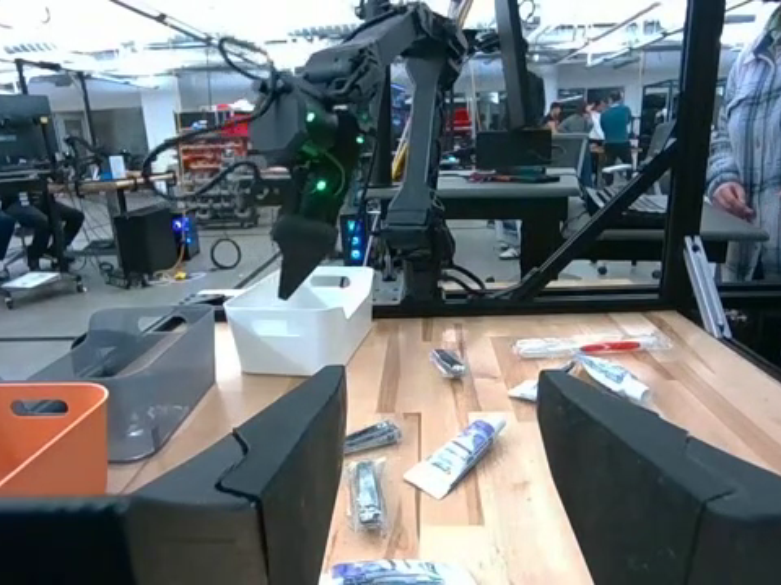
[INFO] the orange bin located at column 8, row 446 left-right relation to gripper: left
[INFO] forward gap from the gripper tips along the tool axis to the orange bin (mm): 231
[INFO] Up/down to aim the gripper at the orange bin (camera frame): down
